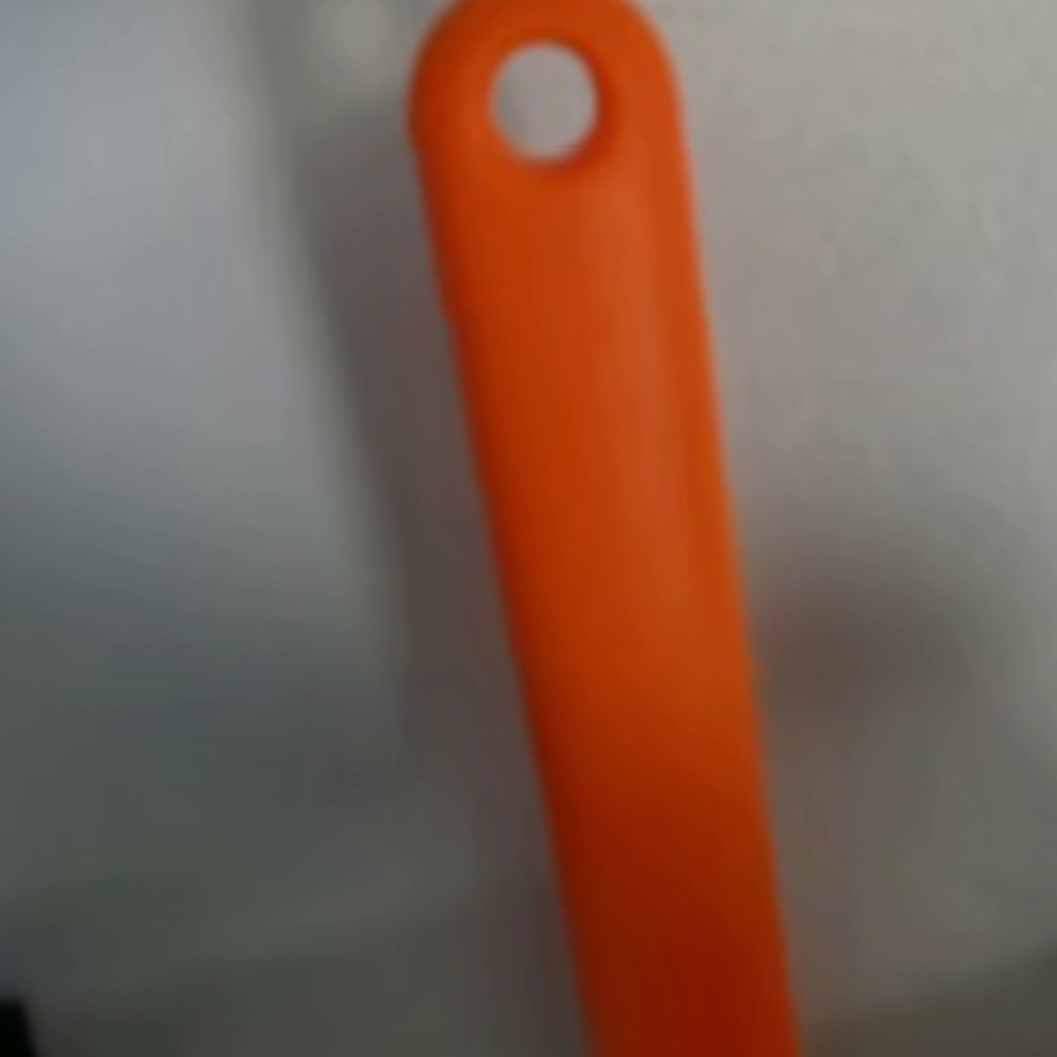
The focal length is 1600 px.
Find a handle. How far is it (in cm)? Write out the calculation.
Position in the image: (624, 643)
Opposite edges: (511, 632), (744, 598)
Apparent span = sqrt((744 - 511)**2 + (632 - 598)**2) = 235 px
Real span ~ 1.4 cm
Distance = focal length * real span / apparent span = 1600 * 1.4 / 235 = 9.5 cm
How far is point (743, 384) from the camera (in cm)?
10.9
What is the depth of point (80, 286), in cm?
10.5
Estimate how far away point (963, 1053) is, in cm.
12.4
